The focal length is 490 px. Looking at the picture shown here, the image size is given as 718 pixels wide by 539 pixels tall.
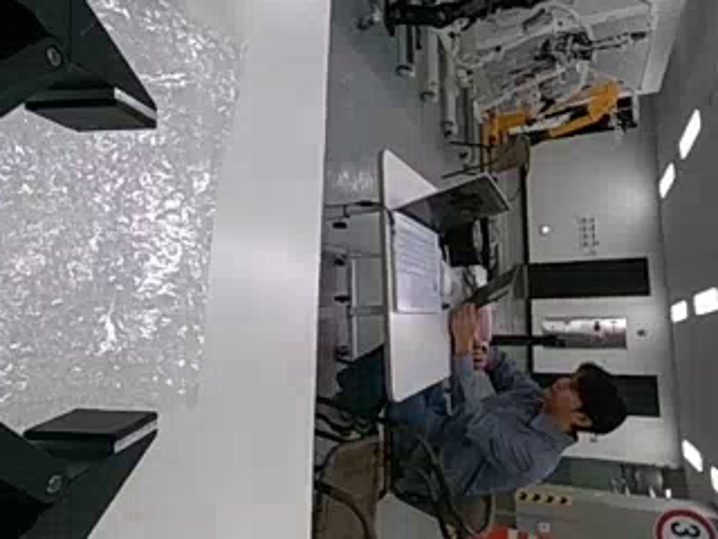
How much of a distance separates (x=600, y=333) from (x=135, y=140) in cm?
714.3

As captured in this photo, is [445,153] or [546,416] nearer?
[546,416]

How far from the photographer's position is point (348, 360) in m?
2.34

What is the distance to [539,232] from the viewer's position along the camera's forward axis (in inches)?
261.13

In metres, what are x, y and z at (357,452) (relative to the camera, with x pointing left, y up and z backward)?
(0.003, -0.583, -1.552)

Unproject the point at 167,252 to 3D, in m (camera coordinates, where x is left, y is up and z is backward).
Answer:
(0.136, 0.012, -0.349)

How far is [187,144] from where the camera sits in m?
0.37

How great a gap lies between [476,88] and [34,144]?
17.788 feet

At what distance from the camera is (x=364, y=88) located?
282.7 cm

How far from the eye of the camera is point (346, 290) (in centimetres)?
236.0

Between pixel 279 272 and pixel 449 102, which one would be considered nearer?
pixel 279 272

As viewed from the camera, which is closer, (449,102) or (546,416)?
(546,416)

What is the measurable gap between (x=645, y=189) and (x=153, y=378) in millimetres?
7201

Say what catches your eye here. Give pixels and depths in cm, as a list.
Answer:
- bubble wrap (106, 259): 30.8 cm

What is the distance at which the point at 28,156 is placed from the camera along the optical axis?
0.27 m

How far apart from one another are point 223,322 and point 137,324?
0.397 feet

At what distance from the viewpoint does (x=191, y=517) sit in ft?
1.29

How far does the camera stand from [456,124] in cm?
468.1
